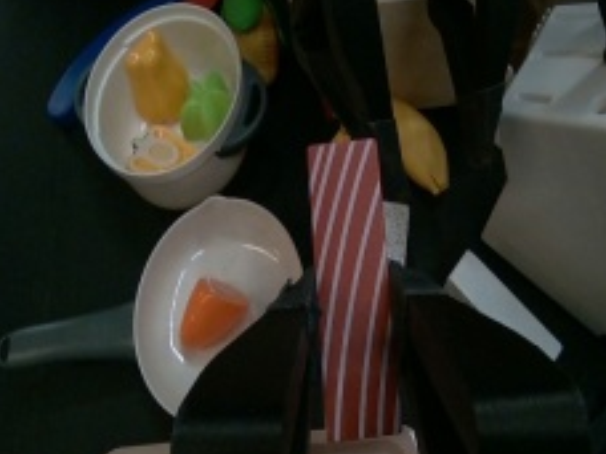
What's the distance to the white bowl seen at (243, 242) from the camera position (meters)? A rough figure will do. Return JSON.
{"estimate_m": 0.30}

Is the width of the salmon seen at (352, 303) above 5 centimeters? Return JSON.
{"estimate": false}

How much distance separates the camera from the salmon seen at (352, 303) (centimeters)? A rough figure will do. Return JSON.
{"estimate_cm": 13}

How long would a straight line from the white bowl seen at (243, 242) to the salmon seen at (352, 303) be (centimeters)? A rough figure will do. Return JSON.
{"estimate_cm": 19}

